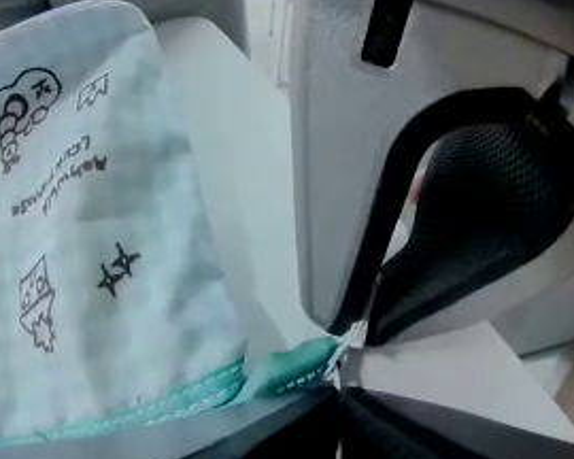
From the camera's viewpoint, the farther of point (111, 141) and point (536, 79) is point (111, 141).
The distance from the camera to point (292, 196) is six inches.
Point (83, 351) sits four inches from the camera.
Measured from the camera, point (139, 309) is four inches away.
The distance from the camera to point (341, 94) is three inches.
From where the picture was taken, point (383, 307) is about four inches away.
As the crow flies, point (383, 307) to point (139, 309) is three inches.
